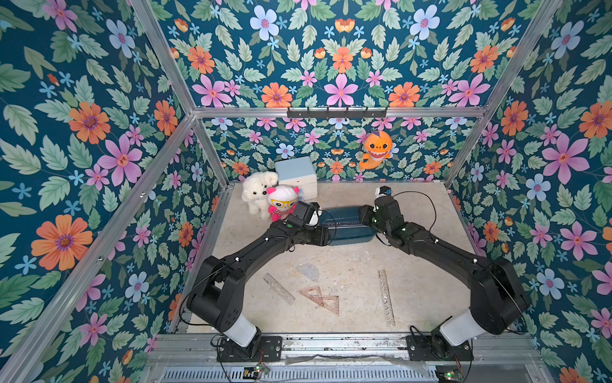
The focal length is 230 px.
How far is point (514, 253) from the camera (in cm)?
84.9
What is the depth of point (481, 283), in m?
0.440
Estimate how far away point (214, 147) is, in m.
1.105
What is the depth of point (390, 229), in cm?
66.6
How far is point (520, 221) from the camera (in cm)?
82.1
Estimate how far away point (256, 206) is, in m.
1.060
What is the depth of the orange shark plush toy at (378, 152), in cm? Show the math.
Physical span ≈ 10.8 cm
Endpoints: (365, 149), (390, 154)
Span in pixels = √((390 − 365)² + (154 − 149)²) = 25 px
Depth = focal length × physical span / span in pixels = 230 × 10.8 / 25 = 99.4 cm
